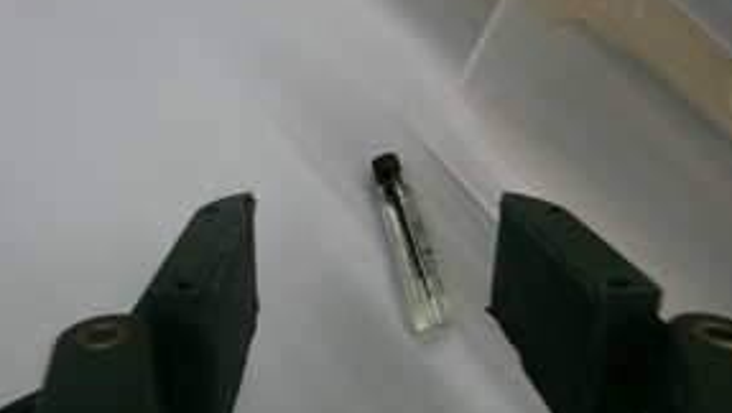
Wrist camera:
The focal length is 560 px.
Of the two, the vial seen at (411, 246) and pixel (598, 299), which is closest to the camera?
pixel (598, 299)
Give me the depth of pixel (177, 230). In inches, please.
5.8
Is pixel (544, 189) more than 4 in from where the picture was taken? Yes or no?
yes
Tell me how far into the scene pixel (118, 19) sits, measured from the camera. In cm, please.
17.4
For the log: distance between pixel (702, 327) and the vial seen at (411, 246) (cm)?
9.0
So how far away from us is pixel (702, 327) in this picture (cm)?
7.1
